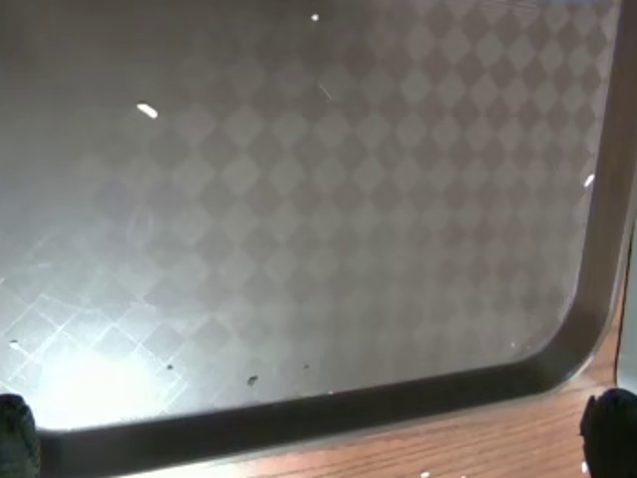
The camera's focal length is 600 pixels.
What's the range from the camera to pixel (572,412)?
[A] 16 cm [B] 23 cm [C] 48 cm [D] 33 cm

D

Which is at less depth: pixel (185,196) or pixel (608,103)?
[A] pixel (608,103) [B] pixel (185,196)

B

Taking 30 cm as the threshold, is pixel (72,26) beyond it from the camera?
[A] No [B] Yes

A

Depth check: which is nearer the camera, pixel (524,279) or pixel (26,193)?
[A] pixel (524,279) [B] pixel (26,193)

B

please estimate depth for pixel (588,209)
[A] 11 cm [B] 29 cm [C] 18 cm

B

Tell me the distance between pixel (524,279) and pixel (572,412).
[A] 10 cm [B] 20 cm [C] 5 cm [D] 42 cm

A

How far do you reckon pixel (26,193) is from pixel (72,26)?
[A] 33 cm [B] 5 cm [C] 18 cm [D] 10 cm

B

